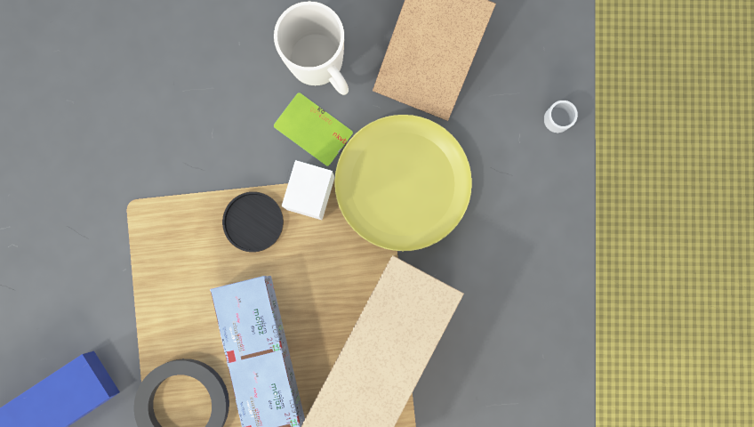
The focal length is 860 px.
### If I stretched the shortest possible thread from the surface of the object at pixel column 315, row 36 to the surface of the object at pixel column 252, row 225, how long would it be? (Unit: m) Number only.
0.146

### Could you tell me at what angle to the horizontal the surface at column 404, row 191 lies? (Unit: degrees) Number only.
0

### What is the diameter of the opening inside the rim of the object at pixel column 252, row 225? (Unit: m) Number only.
0.069

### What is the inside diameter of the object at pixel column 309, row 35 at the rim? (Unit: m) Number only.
0.072

